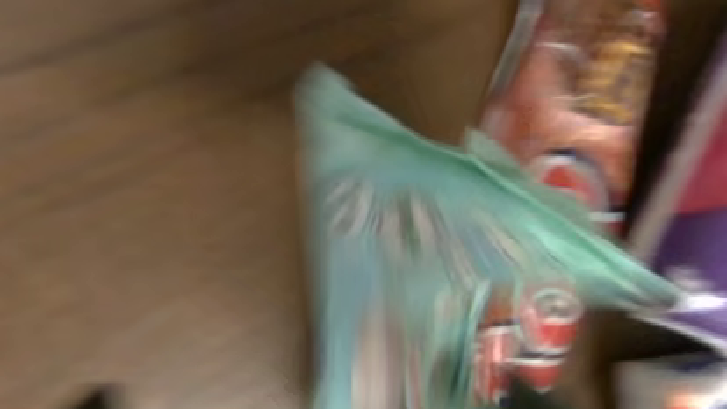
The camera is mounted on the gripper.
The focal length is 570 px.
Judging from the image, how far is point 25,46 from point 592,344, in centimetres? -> 23.0
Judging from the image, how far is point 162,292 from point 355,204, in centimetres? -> 7.5
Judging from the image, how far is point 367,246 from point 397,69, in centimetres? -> 6.4
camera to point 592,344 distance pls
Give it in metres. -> 0.219
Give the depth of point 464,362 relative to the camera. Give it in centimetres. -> 18.5
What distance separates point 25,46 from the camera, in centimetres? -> 18.6
